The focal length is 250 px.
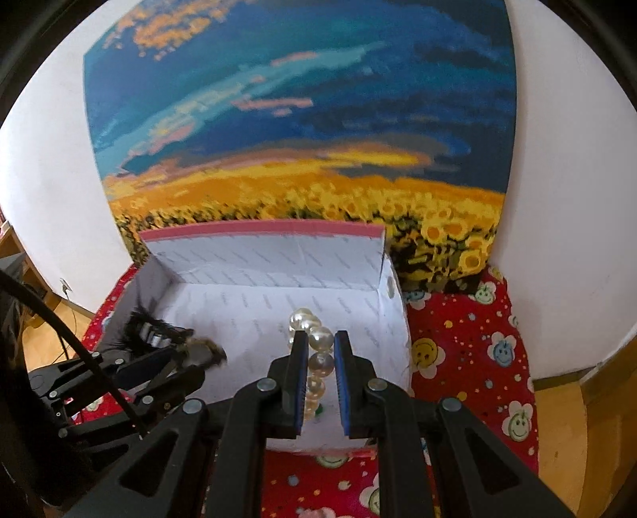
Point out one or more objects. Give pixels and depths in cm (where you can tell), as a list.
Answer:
- red cloth (470, 343): 19.1 cm
- sunflower painting (303, 120): 16.4 cm
- pearl bracelet (319, 339)
- box (247, 311): 24.6 cm

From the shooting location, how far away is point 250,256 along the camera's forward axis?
0.240 metres

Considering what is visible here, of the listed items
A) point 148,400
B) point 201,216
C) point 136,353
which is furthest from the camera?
point 201,216

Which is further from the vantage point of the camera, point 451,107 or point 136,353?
point 136,353

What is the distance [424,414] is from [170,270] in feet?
1.039

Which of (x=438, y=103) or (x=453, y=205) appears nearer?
(x=438, y=103)

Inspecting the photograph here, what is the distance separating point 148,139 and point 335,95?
0.203m

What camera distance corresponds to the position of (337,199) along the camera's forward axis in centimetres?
20.2

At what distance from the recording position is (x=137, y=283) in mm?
234

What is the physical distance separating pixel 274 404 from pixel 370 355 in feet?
0.465

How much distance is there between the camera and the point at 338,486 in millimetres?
124

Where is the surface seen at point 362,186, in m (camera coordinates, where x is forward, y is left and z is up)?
(0.190, -0.036, 0.074)

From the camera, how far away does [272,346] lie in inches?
8.38

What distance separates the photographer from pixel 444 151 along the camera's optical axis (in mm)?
155

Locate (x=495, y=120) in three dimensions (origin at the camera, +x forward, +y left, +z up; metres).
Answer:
(0.124, -0.138, 0.122)

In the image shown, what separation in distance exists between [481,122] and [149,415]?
0.957ft

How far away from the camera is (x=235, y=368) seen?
0.199 m

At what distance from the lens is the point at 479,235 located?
0.190 metres
